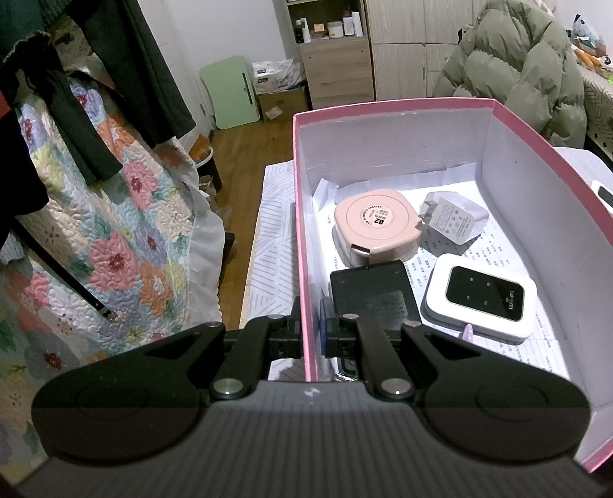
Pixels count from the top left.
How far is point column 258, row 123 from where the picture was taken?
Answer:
approx. 2.114 m
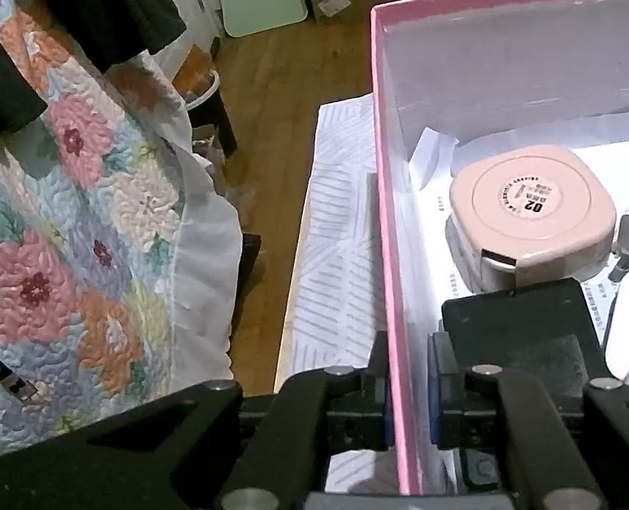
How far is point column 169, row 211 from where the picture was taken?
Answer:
approx. 1.018 m
